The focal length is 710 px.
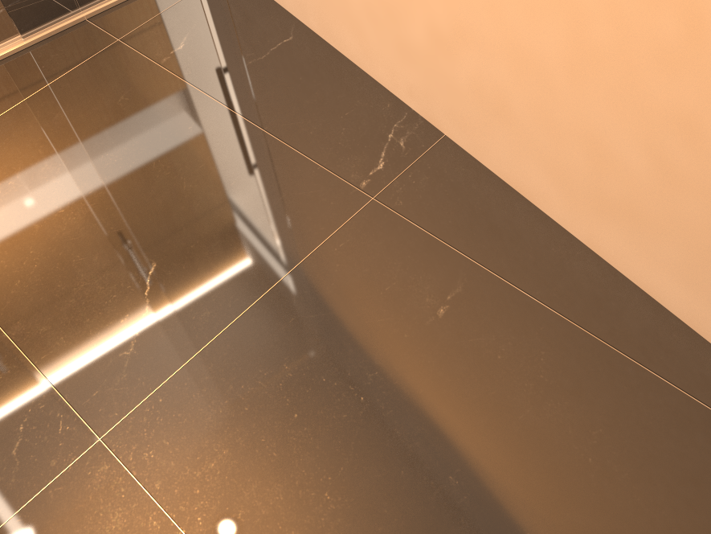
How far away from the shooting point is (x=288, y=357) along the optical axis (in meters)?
1.82

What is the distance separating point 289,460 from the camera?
65.3 inches

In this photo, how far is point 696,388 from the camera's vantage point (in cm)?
166

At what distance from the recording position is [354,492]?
160 centimetres

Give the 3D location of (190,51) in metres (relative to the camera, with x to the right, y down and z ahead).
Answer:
(-0.62, -0.80, 2.65)

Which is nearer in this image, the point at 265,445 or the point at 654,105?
the point at 654,105

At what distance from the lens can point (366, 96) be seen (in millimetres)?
2395

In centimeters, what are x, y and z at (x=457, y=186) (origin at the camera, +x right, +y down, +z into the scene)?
(30, -24, 211)

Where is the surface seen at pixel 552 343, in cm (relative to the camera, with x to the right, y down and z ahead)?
(49, 19, 177)

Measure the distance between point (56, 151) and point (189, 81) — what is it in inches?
20.4

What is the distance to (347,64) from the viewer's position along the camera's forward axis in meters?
2.51

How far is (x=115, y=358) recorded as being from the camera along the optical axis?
1875 mm

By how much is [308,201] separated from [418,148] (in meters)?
0.39

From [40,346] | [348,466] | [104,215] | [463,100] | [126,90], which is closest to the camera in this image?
[348,466]

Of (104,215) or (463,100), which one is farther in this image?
(104,215)

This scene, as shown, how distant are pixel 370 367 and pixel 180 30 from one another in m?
1.66

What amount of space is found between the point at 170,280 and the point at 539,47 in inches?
45.3

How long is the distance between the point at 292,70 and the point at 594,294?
1.32 meters

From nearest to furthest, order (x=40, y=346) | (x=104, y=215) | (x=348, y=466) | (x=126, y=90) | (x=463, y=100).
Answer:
(x=348, y=466) < (x=40, y=346) < (x=463, y=100) < (x=104, y=215) < (x=126, y=90)

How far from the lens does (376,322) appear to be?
73.1 inches

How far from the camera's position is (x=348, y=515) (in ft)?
5.14

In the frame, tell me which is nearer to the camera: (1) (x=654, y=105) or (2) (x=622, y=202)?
(1) (x=654, y=105)

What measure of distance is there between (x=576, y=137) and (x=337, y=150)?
793 millimetres
